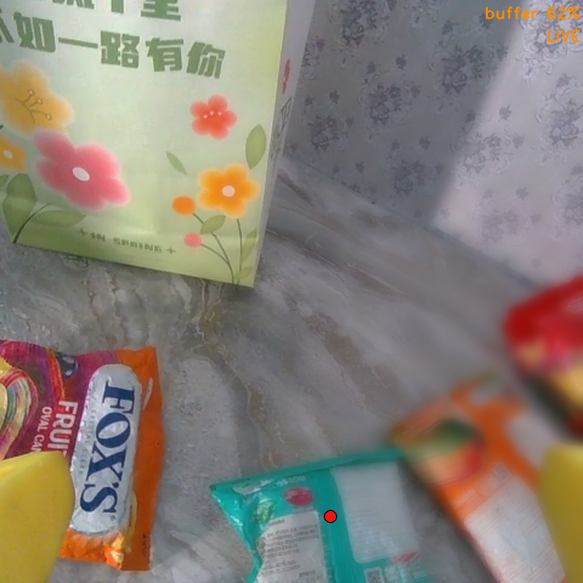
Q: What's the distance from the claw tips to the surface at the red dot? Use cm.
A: 20.8 centimetres
